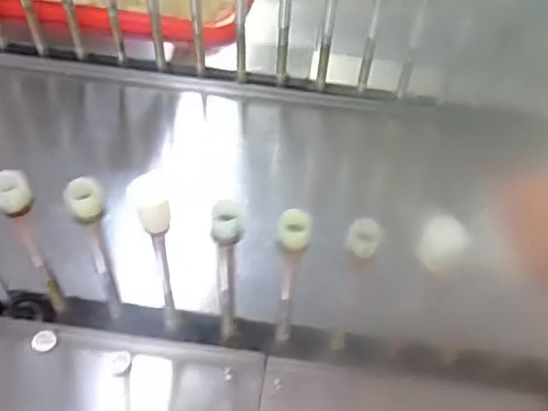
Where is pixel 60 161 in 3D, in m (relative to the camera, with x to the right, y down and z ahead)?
(-0.314, -0.065, 0.910)

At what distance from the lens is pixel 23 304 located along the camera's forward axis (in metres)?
0.60

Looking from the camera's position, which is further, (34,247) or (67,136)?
(34,247)

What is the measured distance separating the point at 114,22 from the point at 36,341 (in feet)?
1.22

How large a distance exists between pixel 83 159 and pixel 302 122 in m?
0.33

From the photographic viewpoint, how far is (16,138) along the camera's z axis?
887mm

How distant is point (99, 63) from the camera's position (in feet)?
2.54

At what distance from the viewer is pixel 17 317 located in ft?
1.95

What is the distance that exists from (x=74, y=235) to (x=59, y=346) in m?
0.42

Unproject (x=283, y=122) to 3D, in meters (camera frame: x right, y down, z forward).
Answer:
(0.013, -0.115, 0.842)

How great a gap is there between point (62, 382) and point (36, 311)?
0.08m

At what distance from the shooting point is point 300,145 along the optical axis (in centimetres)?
86.4

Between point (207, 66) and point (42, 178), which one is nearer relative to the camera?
point (207, 66)

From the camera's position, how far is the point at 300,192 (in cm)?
88.0

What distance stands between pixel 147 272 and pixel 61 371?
66.4 cm

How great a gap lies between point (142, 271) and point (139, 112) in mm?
512

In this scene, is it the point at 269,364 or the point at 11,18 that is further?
the point at 11,18

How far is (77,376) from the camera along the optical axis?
565 mm

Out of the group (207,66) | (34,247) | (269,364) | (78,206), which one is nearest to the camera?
(78,206)

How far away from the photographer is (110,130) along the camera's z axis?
0.83 m

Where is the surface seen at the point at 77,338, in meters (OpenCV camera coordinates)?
(-0.182, 0.124, 0.571)

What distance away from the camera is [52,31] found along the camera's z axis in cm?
83.6

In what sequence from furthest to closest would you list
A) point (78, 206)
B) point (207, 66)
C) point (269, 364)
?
point (207, 66)
point (269, 364)
point (78, 206)
